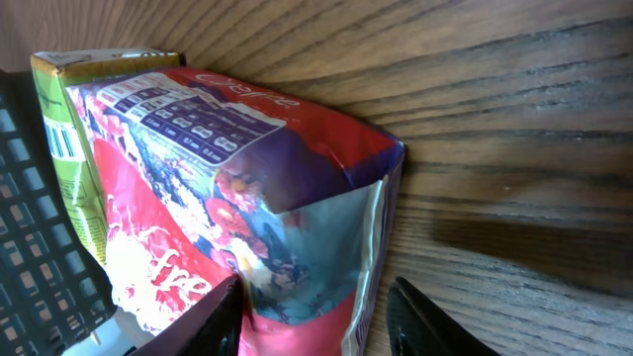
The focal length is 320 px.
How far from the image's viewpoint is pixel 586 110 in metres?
0.070

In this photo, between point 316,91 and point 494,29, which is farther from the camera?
point 316,91

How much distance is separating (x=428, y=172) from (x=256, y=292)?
2.41 inches

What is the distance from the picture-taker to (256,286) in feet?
0.259

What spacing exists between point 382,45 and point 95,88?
100 mm

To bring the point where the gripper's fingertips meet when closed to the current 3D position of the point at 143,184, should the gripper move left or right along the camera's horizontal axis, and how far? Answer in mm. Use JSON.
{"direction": "left", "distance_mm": 52}

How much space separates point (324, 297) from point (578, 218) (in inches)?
2.56

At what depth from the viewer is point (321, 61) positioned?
11.1 cm

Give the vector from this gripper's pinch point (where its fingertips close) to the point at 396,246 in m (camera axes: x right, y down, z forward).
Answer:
(0.030, -0.009, 0.022)

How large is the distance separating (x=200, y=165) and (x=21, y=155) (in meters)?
0.431

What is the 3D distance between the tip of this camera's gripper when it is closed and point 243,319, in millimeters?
21

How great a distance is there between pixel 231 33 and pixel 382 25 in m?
0.072

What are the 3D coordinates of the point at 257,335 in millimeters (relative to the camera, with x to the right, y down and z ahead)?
(-16, 44, 89)

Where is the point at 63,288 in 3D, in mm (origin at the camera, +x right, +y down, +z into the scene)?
(-288, 129, 366)

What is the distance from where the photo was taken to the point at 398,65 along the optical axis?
0.094 m

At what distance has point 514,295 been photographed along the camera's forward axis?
0.094 m

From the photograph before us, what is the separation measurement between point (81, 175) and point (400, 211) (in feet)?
0.455

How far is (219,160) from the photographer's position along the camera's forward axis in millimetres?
77

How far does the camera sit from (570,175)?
0.248 ft

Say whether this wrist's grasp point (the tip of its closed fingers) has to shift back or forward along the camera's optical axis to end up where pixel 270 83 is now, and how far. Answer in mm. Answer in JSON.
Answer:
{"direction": "forward", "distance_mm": 36}

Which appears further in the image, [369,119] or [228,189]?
[369,119]

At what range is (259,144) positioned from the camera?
0.080 m

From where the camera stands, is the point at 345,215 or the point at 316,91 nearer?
the point at 345,215

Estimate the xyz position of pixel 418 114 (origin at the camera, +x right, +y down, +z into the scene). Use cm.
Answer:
(3.1, -1.9, 9.5)

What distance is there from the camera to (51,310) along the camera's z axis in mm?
354
